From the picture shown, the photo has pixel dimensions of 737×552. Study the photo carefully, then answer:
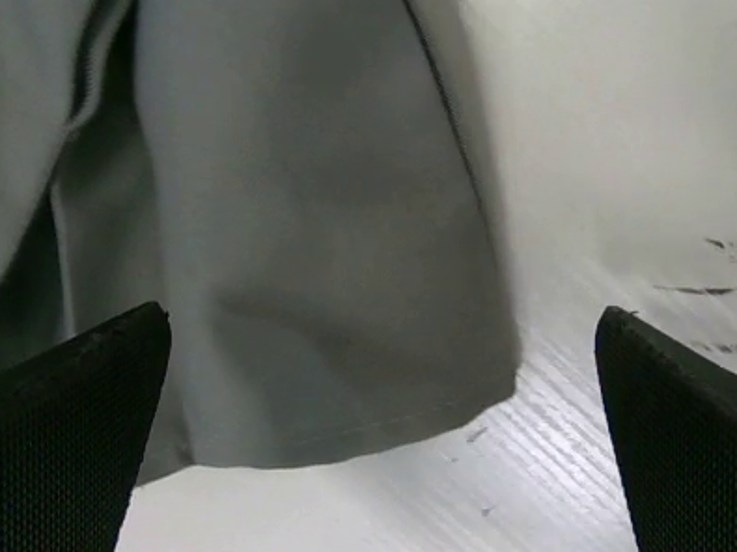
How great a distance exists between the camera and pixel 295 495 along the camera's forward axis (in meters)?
0.21

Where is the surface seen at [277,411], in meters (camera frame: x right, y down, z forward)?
(-0.021, 0.032, 0.177)

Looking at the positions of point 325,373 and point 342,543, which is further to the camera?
point 342,543

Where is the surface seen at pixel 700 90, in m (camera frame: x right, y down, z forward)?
(0.067, -0.037, 0.142)

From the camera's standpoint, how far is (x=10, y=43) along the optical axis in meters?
0.16

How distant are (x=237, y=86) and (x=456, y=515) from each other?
12.4 cm

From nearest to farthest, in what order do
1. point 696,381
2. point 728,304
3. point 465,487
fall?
point 696,381, point 728,304, point 465,487

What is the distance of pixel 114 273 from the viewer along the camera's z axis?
0.591ft

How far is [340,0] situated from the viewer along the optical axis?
146 millimetres

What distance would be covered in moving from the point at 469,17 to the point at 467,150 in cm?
2.9

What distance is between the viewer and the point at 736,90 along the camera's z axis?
0.458 feet

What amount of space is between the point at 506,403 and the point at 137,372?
8.9 centimetres

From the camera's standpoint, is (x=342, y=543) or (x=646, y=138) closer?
(x=646, y=138)

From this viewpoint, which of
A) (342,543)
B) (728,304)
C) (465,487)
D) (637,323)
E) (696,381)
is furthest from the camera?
(342,543)

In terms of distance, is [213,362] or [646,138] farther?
[213,362]

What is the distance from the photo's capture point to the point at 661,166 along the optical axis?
0.490 feet

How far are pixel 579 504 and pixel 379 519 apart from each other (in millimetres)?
55

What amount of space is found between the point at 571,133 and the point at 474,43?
1.11 inches

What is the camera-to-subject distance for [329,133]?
0.512 ft

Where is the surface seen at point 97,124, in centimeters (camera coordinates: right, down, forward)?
(-6.1, -3.5, 16.8)

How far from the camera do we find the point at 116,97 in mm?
167

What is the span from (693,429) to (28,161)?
14.5 cm

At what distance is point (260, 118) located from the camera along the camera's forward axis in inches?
5.98
